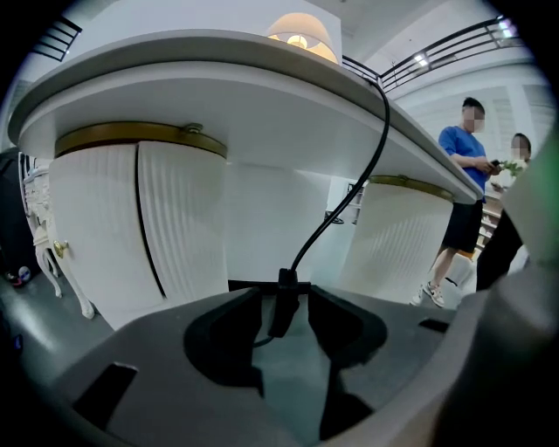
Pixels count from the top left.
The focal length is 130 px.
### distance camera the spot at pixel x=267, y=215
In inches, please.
25.0 inches.

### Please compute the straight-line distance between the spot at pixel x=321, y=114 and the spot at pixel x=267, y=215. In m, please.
0.551 meters.

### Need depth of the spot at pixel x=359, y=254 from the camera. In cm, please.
36.6 centimeters.

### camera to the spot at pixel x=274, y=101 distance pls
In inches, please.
3.3 inches.

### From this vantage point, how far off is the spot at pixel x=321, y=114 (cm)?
9.6 centimeters.

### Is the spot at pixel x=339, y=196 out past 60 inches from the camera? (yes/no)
Yes.

